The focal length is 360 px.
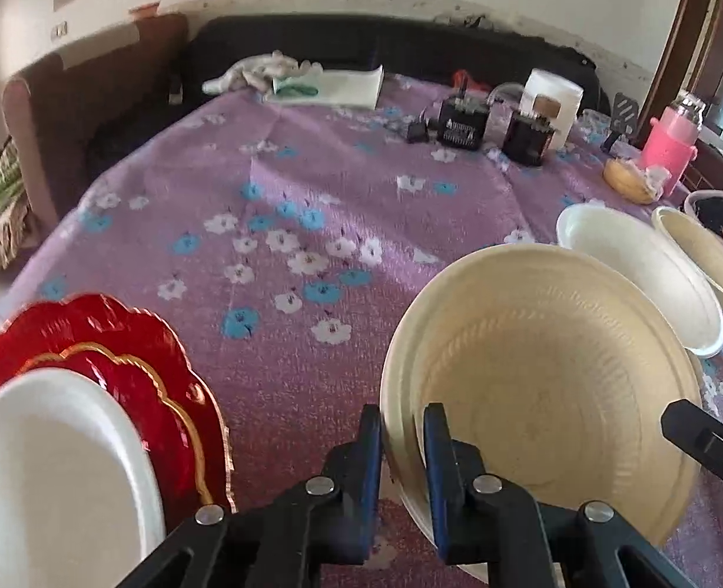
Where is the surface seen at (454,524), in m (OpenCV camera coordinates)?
(0.018, 0.048, 0.063)

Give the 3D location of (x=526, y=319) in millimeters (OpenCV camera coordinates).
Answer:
(75, 11, 153)

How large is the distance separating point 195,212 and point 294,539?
27.6cm

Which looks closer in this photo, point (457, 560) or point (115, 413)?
point (457, 560)

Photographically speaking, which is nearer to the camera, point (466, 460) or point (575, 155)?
point (466, 460)

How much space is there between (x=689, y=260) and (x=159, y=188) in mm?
478

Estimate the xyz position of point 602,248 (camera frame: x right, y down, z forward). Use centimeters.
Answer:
(19.5, -4.1, 24.9)

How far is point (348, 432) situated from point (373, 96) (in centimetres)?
50.0

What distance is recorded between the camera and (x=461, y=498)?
68 mm

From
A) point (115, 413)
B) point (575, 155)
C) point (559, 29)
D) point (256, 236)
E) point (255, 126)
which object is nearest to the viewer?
point (115, 413)

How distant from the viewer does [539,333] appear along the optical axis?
6.05 inches

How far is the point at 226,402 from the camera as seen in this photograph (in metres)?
0.17

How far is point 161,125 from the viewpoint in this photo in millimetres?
1081

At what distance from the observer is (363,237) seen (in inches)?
9.93

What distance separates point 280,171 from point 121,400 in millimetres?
245

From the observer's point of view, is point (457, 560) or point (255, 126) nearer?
point (457, 560)

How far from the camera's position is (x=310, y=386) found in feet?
0.59

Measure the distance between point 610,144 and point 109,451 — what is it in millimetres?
755

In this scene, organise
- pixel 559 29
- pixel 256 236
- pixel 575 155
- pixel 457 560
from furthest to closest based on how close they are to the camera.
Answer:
pixel 559 29
pixel 575 155
pixel 256 236
pixel 457 560

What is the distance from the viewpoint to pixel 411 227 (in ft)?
0.91

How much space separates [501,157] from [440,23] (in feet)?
4.33

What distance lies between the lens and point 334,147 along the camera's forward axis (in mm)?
371

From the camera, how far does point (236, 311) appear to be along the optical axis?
0.690ft
